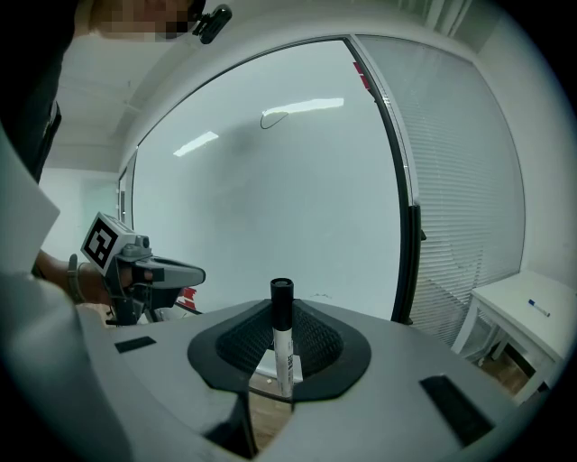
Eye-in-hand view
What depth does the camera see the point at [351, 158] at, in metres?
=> 0.24 m.
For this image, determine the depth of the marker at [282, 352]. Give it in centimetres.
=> 10 cm.
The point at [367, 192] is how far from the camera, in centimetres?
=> 23 cm.
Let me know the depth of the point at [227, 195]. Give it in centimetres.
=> 32 cm.
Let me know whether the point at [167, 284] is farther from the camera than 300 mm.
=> No.
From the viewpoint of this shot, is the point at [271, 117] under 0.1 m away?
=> No.
